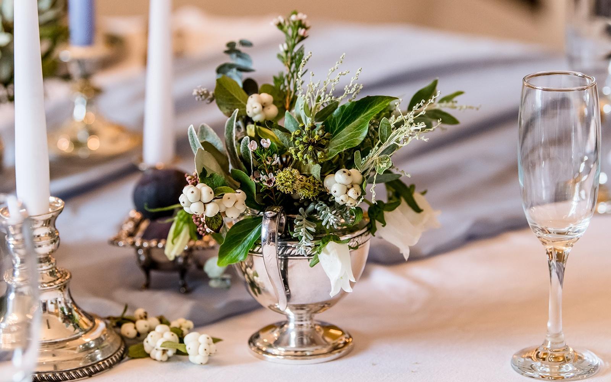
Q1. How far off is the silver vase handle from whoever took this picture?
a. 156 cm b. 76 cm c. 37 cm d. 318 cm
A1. b

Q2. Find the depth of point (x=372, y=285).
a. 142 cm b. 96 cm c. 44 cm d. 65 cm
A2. b

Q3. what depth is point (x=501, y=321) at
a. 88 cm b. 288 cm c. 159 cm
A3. a

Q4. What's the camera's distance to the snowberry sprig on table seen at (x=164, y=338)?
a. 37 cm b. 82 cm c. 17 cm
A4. b

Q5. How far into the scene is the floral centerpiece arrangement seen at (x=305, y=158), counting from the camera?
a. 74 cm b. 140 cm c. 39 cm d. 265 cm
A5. a

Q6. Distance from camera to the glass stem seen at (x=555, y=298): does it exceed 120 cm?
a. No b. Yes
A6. a

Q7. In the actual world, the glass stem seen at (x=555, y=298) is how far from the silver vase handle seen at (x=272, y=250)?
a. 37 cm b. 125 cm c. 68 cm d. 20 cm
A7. d

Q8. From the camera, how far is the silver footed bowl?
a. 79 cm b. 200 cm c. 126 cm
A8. a

